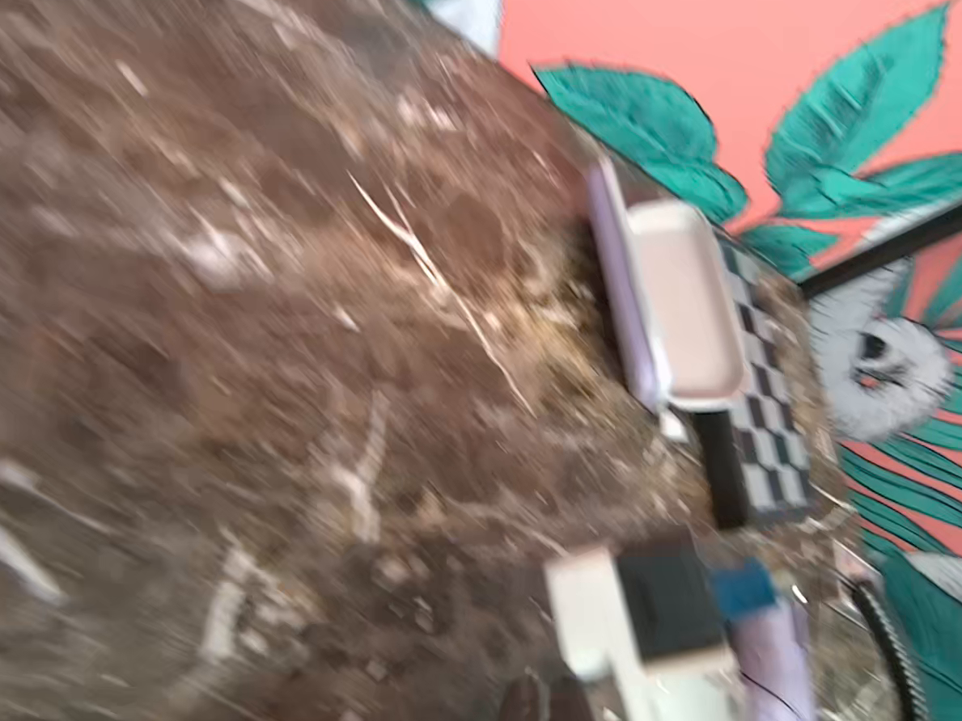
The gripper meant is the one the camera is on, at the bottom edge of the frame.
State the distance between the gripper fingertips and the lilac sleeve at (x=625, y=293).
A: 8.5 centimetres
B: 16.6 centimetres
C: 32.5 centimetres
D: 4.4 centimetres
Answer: C
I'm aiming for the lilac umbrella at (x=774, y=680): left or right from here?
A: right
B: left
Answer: A
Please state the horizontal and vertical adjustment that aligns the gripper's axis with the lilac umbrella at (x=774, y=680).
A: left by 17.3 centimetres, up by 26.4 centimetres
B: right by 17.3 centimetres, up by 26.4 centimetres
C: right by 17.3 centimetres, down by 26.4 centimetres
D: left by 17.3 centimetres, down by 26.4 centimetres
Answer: C
